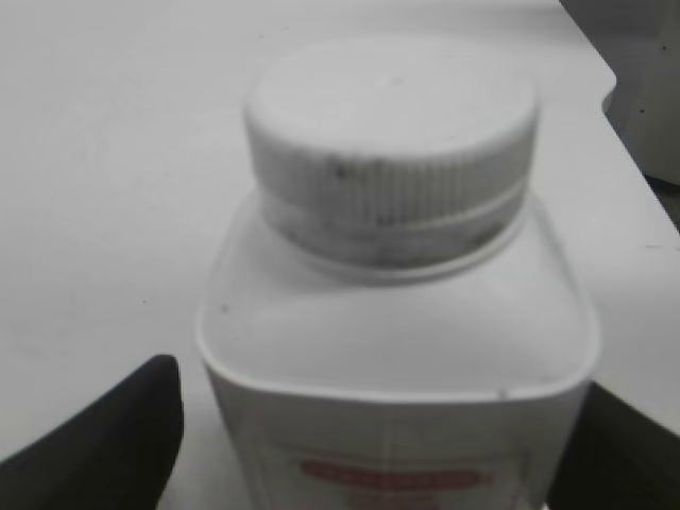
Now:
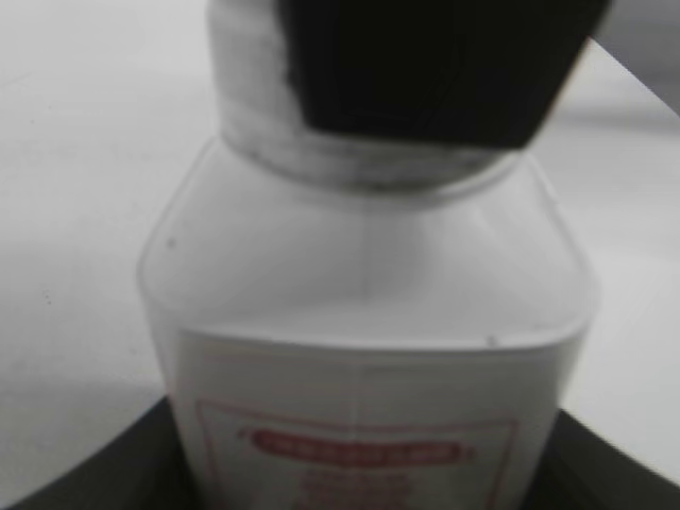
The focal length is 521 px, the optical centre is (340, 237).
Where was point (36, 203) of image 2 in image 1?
[45, 119]
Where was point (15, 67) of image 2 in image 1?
[34, 37]
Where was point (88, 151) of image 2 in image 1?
[83, 88]
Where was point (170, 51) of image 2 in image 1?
[152, 18]
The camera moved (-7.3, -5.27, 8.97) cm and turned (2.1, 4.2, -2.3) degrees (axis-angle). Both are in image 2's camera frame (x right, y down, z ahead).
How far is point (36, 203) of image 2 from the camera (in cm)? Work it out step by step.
Same point in image 1: (45, 119)
Lens distortion: small
Corrected for the turn = (45, 119) rotated by (-2.1, -4.2, 2.3) degrees = (0, 121)
Shift in y = 121 - 203 = -82 px
Pixels from centre = 121 - 237 = -116 px
Depth = (focal length * move down - pixels from centre * move ahead) / shift = (521 * (-5.27) - (-116) * 8.97) / (-82) = (-2745.67 - (-1040.52)) / (-82) = -1705.15 / (-82) = 20.8 cm
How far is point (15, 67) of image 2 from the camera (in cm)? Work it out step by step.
Same point in image 1: (34, 37)
Lens distortion: small
Corrected for the turn = (34, 37) rotated by (-2.1, -4.2, 2.3) degrees = (-7, 37)
Shift in y = 37 - 67 = -30 px
Pixels from centre = 37 - 237 = -200 px
Depth = (focal length * move down - pixels from centre * move ahead) / shift = (521 * (-5.27) - (-200) * 8.97) / (-30) = (-2745.67 - (-1794)) / (-30) = -951.67 / (-30) = 31.7 cm
